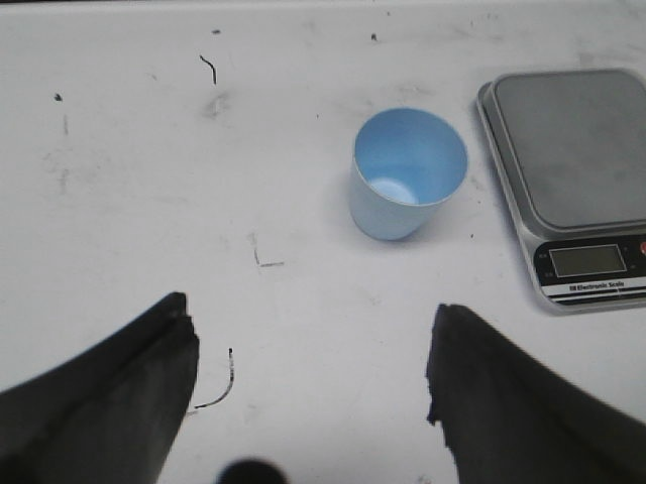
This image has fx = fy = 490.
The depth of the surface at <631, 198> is 36.9 cm.
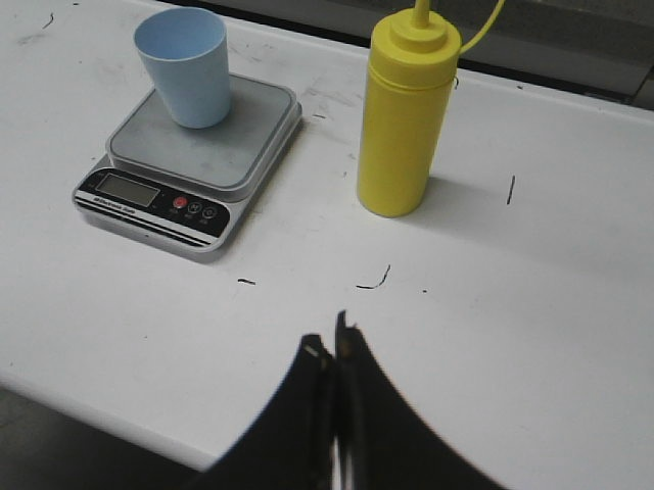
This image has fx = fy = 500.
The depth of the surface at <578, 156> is 50.7 cm.
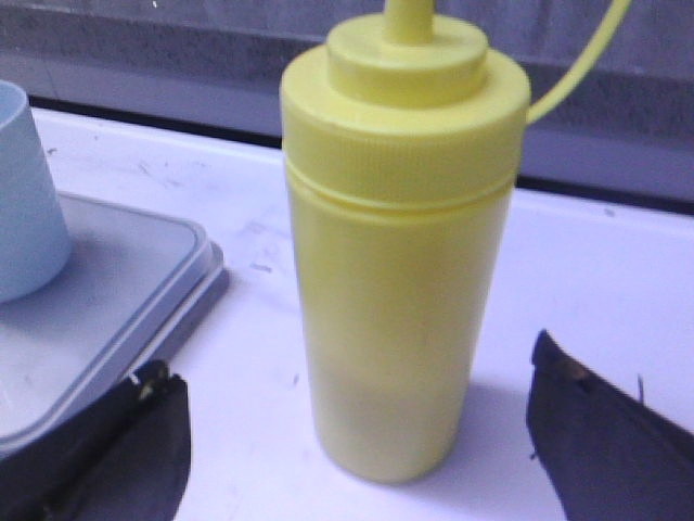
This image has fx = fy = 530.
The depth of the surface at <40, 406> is 21.2 cm.
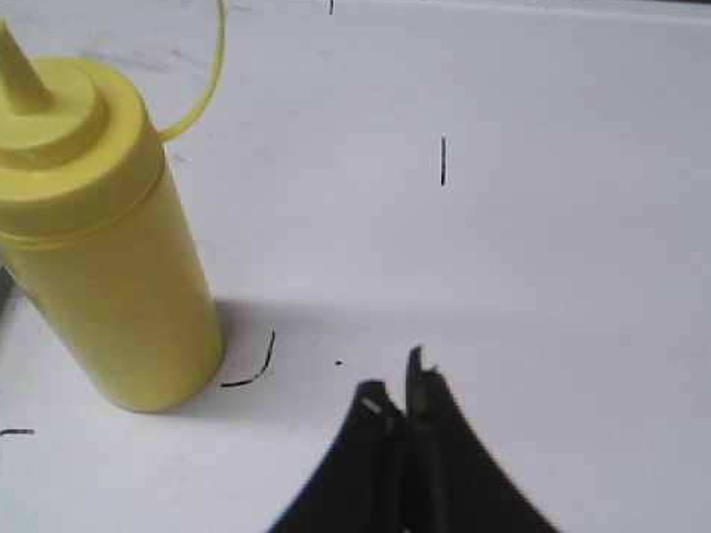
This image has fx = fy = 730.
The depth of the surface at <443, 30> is 49.1 cm.
